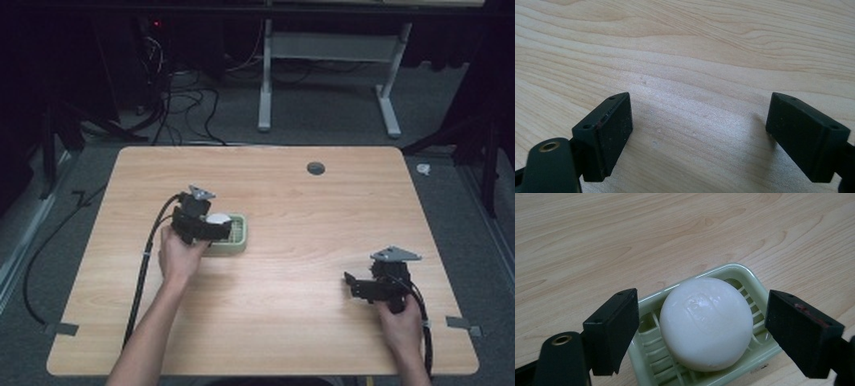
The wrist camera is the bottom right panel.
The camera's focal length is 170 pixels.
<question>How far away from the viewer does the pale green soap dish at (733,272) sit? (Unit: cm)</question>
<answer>Roughly 16.0 cm.</answer>
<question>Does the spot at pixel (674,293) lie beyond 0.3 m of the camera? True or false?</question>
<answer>False.</answer>
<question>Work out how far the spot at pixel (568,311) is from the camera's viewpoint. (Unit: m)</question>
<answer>Roughly 0.172 m.</answer>
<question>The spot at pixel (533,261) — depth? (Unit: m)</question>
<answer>Roughly 0.198 m.</answer>
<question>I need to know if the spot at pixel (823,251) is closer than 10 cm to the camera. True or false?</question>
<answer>False.</answer>
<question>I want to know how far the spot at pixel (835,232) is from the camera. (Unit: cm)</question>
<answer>Roughly 21.9 cm.</answer>
